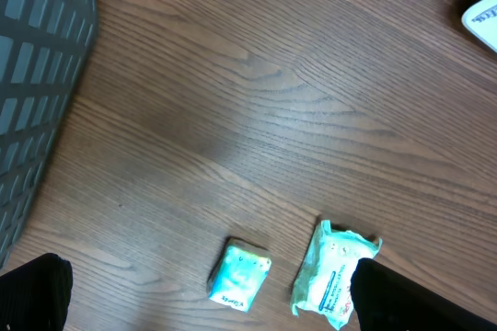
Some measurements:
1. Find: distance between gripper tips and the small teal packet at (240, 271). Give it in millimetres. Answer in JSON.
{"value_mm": 260}
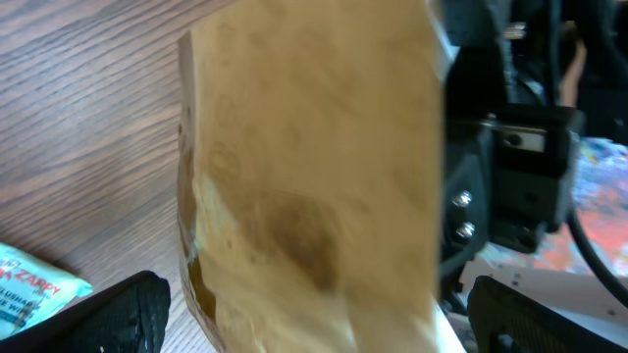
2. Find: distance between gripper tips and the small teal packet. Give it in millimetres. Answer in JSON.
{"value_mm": 264}
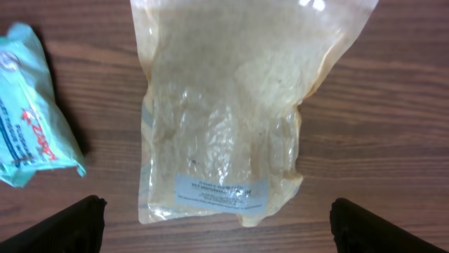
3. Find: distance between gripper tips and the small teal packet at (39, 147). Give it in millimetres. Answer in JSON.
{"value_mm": 162}
